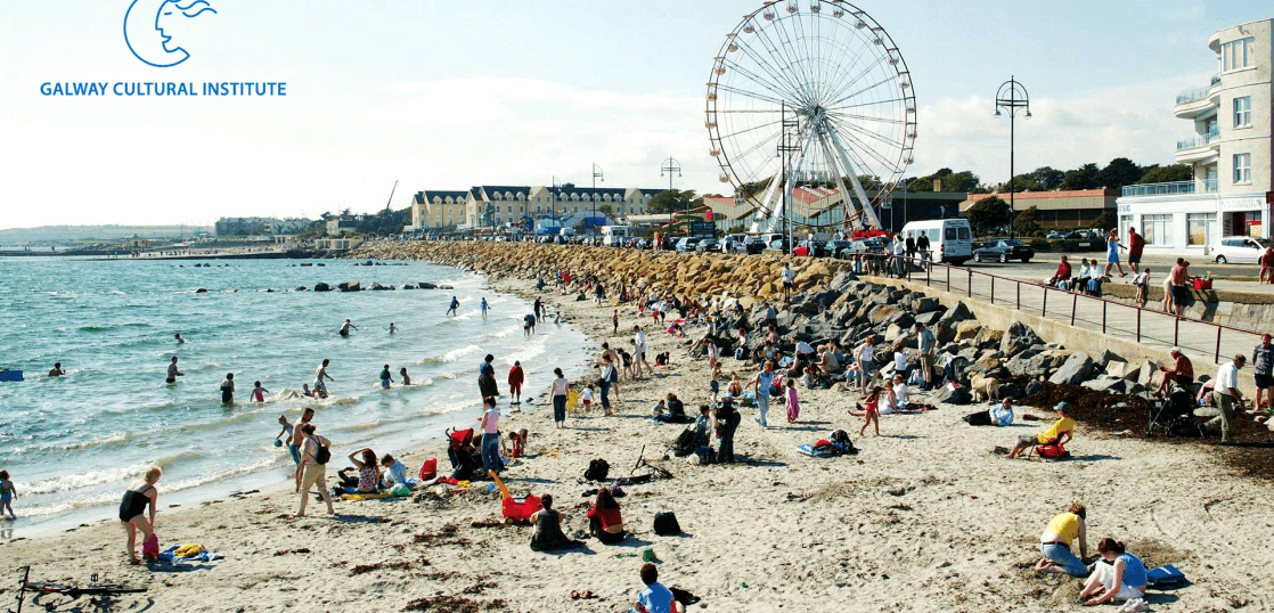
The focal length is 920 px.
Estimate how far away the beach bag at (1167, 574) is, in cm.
828.1
